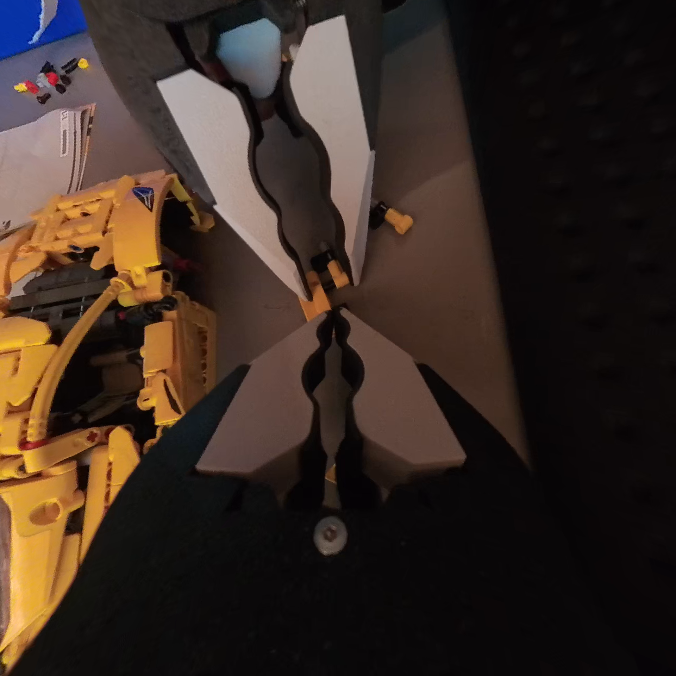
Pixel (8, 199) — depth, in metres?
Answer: Close to 0.239 metres.
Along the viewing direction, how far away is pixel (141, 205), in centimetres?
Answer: About 14.3 centimetres from the camera.
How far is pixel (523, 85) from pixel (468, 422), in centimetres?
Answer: About 18.6 centimetres.
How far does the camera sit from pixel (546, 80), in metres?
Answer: I'd estimate 0.149 metres.
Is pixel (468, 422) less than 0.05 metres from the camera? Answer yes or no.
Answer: No.
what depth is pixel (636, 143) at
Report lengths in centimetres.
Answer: Estimated at 13.2 centimetres.
